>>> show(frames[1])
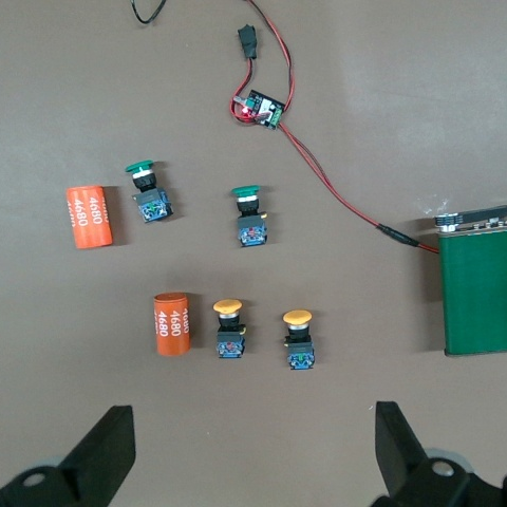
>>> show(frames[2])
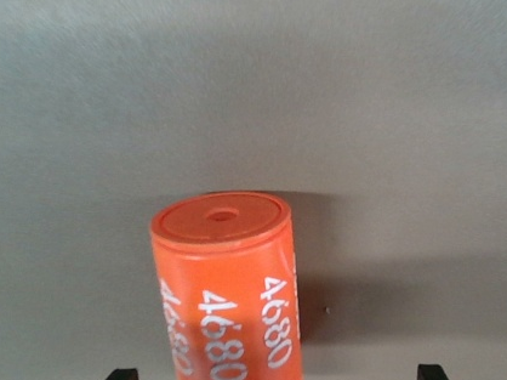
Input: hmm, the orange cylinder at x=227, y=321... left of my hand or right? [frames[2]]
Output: Compared with the jaws, the orange cylinder at x=227, y=321 is off to the left.
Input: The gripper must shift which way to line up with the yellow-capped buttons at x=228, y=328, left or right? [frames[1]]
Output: Relative to the end effector, the yellow-capped buttons at x=228, y=328 falls on the left.
